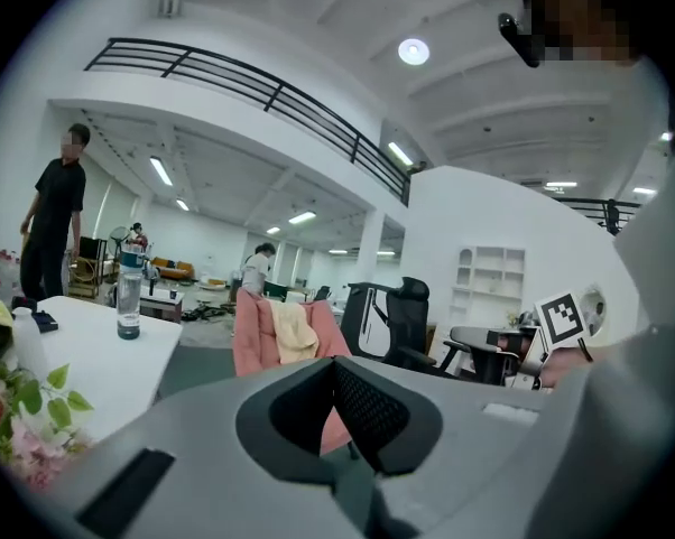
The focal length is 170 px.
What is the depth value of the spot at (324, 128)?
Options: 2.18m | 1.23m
2.18m
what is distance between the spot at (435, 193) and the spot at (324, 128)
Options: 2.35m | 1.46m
2.35m
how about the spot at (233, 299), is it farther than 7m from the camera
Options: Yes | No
No
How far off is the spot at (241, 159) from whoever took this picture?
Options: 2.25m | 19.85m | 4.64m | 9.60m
2.25m
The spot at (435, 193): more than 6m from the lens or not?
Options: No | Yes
No
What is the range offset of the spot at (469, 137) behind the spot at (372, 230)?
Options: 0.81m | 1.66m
0.81m
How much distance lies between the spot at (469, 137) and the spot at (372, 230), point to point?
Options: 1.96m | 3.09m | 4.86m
4.86m
